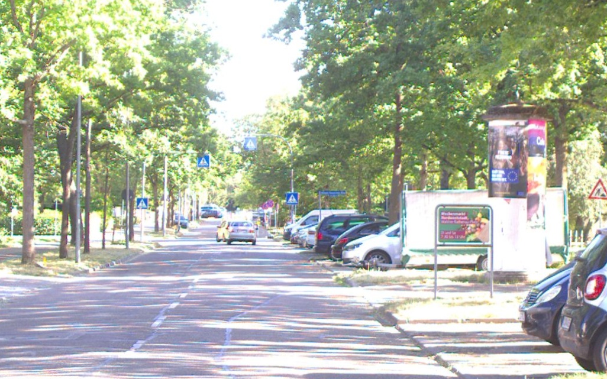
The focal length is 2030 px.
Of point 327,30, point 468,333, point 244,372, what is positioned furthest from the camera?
point 327,30

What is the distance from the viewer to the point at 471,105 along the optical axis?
194 feet

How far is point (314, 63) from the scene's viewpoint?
216ft

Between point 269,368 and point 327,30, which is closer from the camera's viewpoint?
point 269,368

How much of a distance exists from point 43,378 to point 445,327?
1179cm

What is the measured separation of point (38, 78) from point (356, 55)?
11082 mm

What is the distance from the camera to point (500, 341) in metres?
26.6

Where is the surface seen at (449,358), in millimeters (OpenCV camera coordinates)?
(1696, 1948, 23490)

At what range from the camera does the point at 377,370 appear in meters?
21.0

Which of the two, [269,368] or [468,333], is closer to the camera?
[269,368]

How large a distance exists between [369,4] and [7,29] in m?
11.8

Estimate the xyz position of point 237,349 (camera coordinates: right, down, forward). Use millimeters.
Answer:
(-775, 1871, 23803)

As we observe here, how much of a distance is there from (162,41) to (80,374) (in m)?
41.6

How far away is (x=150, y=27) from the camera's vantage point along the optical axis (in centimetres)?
5826

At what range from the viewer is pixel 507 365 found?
859 inches

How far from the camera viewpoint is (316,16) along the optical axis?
2507 inches

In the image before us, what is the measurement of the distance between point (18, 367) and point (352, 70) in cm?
4845

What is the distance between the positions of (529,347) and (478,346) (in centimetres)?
72

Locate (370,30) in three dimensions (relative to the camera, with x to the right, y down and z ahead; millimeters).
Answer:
(2262, -5376, 69252)

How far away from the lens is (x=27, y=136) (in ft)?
240

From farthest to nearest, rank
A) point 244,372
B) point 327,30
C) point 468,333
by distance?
point 327,30, point 468,333, point 244,372

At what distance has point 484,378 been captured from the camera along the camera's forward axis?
19947 millimetres
